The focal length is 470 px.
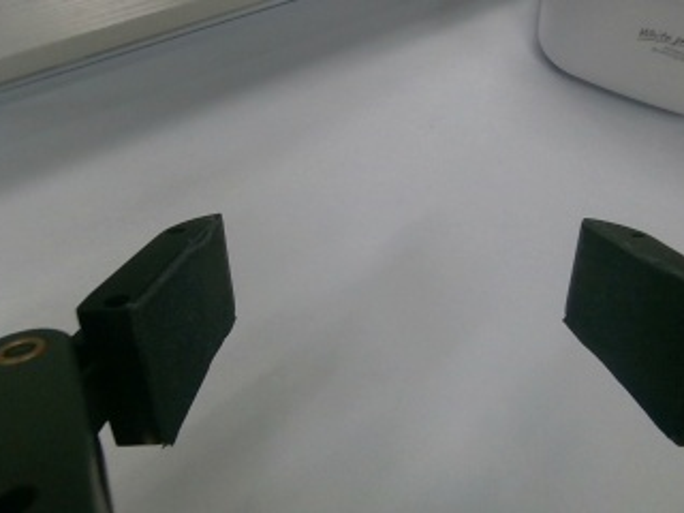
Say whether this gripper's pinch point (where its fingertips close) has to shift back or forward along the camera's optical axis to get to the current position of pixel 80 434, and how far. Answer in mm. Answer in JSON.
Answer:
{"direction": "back", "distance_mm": 53}

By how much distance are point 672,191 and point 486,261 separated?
0.108 m

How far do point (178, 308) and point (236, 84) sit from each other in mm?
149

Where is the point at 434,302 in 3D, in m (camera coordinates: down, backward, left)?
(0.017, -0.166, -0.034)

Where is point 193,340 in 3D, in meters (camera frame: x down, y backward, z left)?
(0.015, -0.086, 0.027)

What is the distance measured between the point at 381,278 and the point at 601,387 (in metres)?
0.087

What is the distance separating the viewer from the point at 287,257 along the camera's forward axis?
0.548 feet

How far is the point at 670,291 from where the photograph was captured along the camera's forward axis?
0.248ft

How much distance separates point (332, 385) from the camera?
148 millimetres

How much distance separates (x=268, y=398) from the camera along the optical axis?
0.144 metres

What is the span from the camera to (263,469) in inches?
5.29

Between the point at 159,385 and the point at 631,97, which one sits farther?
the point at 631,97

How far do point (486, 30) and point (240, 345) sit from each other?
8.20 inches

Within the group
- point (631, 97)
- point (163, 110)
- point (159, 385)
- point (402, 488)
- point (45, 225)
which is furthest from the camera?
point (631, 97)

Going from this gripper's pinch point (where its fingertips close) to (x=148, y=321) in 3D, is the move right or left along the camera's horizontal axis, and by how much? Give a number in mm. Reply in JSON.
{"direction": "left", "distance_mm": 41}

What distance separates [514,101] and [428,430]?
16.2 centimetres

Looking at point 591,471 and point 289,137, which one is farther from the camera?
point 289,137

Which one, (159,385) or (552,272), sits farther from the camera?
(552,272)

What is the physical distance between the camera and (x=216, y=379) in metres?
0.145

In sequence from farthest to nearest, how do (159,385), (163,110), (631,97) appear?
(631,97) → (163,110) → (159,385)

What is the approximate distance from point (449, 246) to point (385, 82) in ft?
0.293

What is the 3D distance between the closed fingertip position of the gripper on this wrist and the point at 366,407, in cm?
6.5

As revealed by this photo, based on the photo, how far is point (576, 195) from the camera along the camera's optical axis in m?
0.198

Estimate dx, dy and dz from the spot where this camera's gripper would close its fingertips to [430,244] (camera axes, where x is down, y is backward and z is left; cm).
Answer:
(0.0, -7.0, -2.3)

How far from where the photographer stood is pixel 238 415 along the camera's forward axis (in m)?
0.141

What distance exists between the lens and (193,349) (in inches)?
3.39

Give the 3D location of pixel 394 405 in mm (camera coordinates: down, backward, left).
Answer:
(47, -147, -17)
